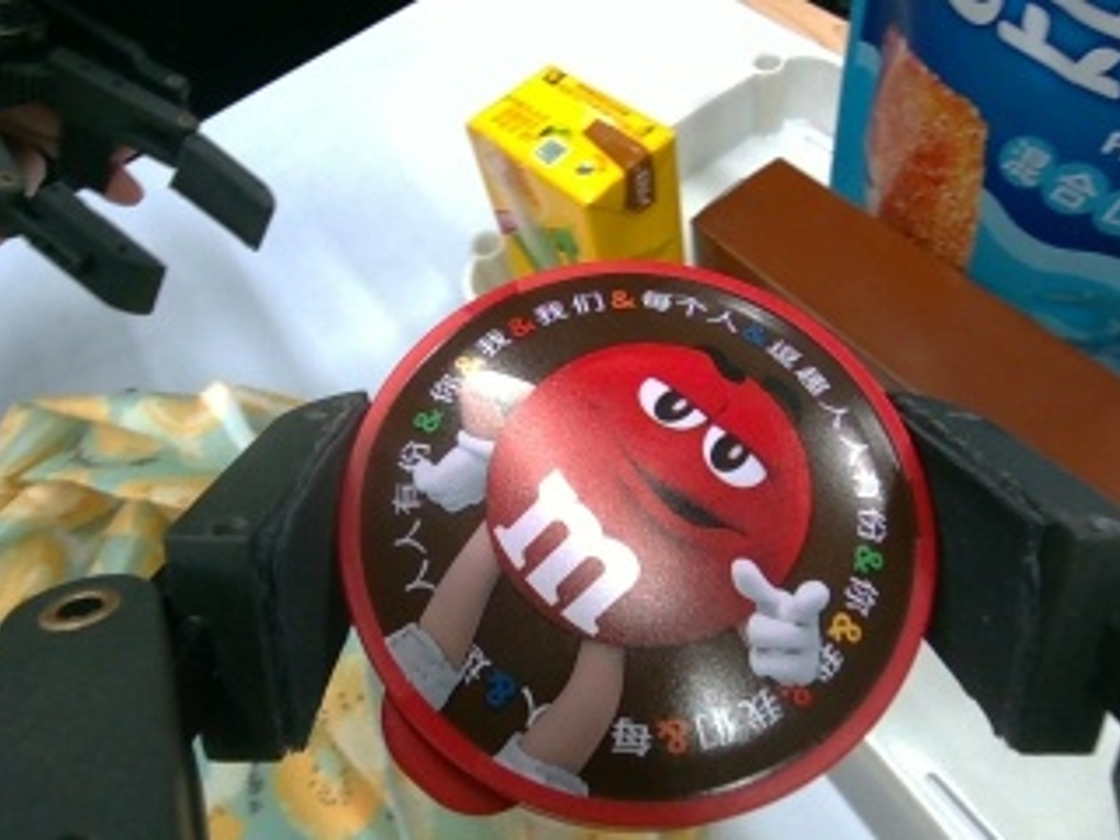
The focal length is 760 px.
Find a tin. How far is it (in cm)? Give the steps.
Pixel: (635, 544)
Edges: (341, 546), (932, 546)
Span in pixels = 932 − 341 = 591 px
Real span ≈ 6.5 cm
Distance from the camera = focal length × real span ÷ span in pixels = 760 × 6.5 ÷ 591 = 8.4 cm
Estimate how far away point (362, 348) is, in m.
0.363
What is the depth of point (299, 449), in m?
0.082
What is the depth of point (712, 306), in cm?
9.5
